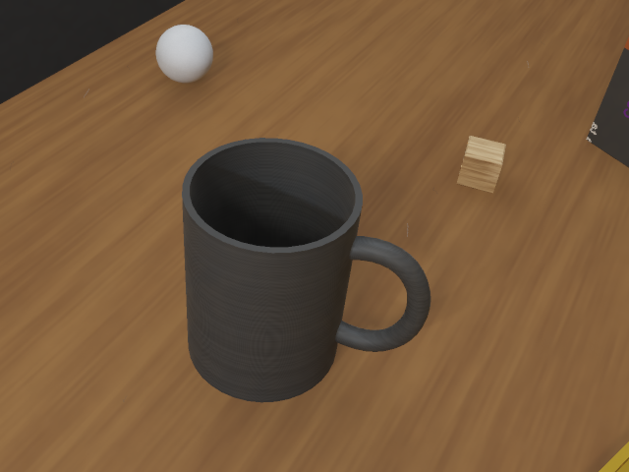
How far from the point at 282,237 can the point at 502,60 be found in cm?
32.4

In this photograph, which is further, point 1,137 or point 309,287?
point 1,137

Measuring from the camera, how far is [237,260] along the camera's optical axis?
0.896ft

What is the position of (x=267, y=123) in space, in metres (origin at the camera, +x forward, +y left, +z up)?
(0.496, 0.032, 0.076)

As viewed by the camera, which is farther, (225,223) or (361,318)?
(361,318)

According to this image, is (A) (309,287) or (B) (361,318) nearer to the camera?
(A) (309,287)

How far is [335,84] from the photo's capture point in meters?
0.542

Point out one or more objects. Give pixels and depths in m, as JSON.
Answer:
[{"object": "ball", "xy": [184, 53], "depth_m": 0.495}, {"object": "mug", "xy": [280, 294], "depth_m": 0.284}]

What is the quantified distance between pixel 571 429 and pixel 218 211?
190 mm

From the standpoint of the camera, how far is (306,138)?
48.8cm

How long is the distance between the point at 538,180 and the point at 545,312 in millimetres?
118

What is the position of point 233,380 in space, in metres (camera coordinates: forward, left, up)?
(0.324, 0.036, -0.064)

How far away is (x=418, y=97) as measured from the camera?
21.20 inches

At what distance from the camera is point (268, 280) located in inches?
10.94

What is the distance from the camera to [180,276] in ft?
1.261

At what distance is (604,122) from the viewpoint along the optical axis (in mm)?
499

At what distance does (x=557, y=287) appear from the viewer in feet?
1.326

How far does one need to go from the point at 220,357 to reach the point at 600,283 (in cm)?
22.3
